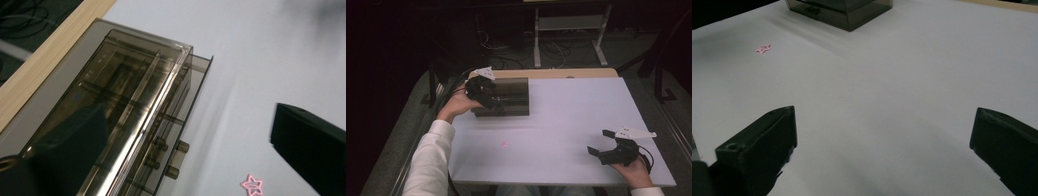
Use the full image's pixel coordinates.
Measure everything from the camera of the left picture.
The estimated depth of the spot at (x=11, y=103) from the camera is 12.2 inches.
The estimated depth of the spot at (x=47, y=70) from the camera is 13.3 inches.
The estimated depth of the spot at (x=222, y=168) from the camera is 9.6 inches.
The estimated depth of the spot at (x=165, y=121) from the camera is 8.6 inches.
